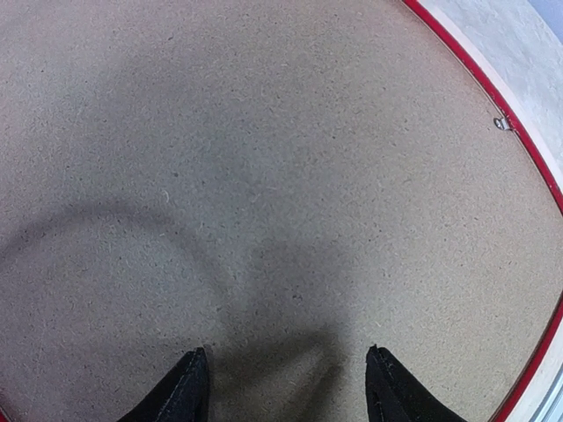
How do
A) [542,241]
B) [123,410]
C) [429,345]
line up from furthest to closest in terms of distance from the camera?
[542,241] > [429,345] > [123,410]

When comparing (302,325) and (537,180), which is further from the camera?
(537,180)

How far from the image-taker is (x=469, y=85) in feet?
0.51

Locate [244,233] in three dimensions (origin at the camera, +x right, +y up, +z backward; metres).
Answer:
(-0.014, -0.008, -0.111)

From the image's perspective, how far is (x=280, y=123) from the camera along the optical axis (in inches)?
4.83

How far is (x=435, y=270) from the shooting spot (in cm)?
12.4

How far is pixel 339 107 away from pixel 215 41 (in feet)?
0.21

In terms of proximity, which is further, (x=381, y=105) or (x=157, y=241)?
(x=381, y=105)

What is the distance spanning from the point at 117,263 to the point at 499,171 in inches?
7.55

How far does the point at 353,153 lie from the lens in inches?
4.99

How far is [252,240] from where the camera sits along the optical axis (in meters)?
0.11

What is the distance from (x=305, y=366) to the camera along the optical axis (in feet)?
0.34

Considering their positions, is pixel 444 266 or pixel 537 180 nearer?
pixel 444 266

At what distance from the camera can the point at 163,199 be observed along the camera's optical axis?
107mm

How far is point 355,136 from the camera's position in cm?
12.9

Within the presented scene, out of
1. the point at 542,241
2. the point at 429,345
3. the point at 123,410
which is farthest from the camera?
the point at 542,241

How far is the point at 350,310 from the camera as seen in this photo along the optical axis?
113 millimetres

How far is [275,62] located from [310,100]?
0.079ft

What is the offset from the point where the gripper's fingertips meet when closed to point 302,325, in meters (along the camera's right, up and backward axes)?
(0.006, 0.009, -0.014)

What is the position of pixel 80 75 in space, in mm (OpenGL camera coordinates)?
(-90, 61, -110)

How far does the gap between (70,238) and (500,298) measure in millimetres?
197

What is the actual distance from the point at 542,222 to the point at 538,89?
0.15 m

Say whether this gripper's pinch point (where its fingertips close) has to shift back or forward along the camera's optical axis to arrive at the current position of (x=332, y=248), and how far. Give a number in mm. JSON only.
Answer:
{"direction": "forward", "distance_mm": 22}

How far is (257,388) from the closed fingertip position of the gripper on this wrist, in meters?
0.02

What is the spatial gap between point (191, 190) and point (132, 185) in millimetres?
23

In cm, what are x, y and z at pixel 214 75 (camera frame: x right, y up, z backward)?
(-2.9, 5.8, -12.2)

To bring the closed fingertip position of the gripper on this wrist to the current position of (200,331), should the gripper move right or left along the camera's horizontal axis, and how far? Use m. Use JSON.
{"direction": "left", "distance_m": 0.030}
